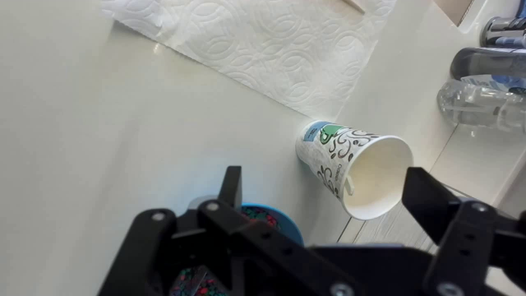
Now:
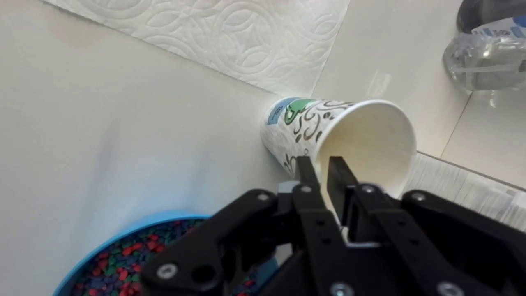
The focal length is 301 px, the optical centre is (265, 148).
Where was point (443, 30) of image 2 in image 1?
[439, 76]
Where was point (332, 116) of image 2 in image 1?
[360, 143]
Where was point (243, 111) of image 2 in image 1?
[285, 128]
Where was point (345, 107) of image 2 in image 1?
[369, 138]
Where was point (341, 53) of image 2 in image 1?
[361, 90]
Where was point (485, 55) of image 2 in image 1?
[469, 99]
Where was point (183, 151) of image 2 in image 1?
[239, 155]
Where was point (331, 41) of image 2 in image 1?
[355, 81]
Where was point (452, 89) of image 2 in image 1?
[442, 121]
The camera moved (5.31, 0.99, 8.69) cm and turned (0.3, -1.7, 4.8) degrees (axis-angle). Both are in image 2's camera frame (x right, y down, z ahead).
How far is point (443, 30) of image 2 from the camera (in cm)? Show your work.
In image 1: (439, 76)
Lens distortion: small
Corrected for the turn = (439, 76) rotated by (-0.3, 1.7, -4.8) degrees = (444, 62)
Parallax in y = 62 − 30 = 32 px
Pixels from centre = 62 − 148 = -86 px
Depth = (focal length × move down − pixels from centre × move ahead) / parallax = (301 × 0.99 − (-86) × 8.69) / 32 = (297.99 − (-747.34)) / 32 = 1045.33 / 32 = 32.7 cm
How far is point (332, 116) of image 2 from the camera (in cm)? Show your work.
In image 1: (360, 143)
Lens distortion: small
Corrected for the turn = (360, 143) rotated by (-0.3, 1.7, -4.8) degrees = (369, 136)
Parallax in x = 369 − 332 = 37 px
Pixels from centre = 369 − 265 = 104 px
Depth = (focal length × move right − pixels from centre × move ahead) / parallax = (301 × 5.31 − 104 × 8.69) / 37 = (1598.31 − 903.76) / 37 = 694.55 / 37 = 18.8 cm
